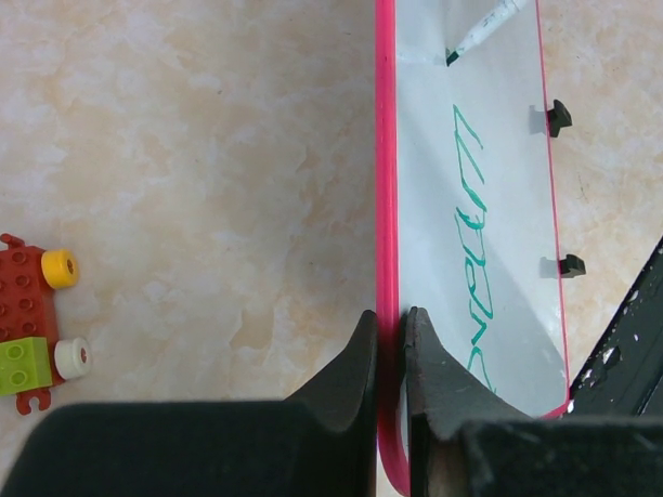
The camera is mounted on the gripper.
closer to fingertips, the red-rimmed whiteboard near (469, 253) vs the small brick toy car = The red-rimmed whiteboard.
